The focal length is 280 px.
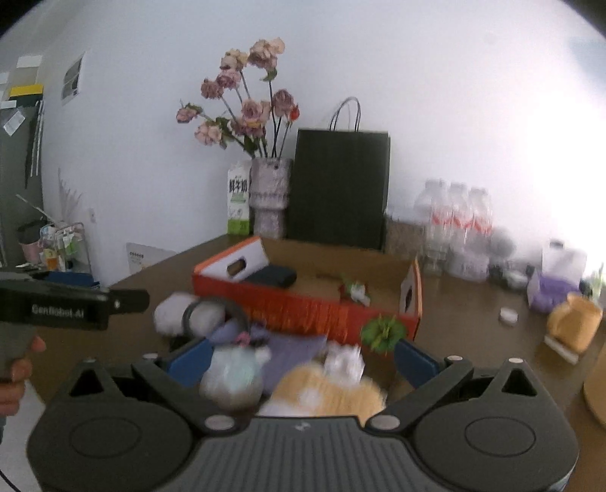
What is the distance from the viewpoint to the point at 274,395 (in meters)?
0.231

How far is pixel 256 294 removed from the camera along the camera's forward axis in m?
0.374

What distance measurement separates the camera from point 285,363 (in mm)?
315

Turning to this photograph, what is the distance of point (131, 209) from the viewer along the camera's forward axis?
1.186 metres

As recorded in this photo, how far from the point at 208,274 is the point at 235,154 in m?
0.656

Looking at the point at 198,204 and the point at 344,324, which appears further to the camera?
the point at 198,204

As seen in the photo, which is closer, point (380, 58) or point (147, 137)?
point (380, 58)

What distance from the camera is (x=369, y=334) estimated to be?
34.1 centimetres

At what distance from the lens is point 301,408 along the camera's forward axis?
210 millimetres

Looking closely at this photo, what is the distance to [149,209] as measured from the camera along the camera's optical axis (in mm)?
1138

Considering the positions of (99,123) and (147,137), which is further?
(99,123)

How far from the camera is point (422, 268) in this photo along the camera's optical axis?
2.187 ft

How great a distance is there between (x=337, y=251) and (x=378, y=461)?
521 millimetres

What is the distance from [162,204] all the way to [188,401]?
4.065 feet

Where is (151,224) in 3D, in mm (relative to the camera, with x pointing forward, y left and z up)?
(1166, 712, 228)

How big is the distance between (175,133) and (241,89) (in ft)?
1.140

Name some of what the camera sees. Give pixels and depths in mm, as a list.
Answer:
- orange-white plush (330, 394): 222 mm
- box (303, 307): 357 mm

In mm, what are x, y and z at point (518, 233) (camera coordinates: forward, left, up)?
(643, -628, 116)
